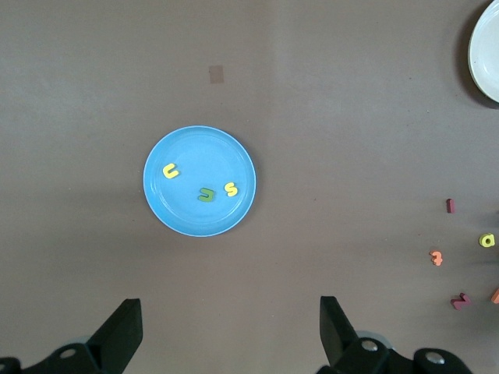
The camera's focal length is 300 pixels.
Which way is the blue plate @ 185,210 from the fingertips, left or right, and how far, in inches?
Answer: 4.4 in left
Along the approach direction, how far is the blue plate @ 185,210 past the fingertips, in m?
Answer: 0.395 m
